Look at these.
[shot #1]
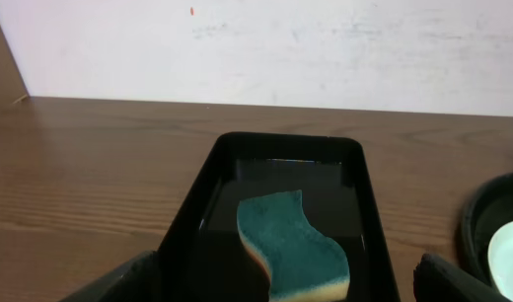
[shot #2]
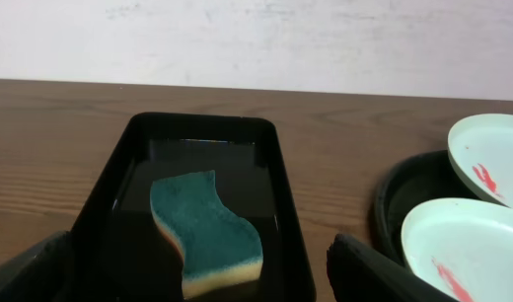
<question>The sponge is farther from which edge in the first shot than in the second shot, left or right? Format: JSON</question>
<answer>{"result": "left"}</answer>
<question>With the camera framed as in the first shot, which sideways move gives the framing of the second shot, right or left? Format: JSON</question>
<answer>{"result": "right"}</answer>
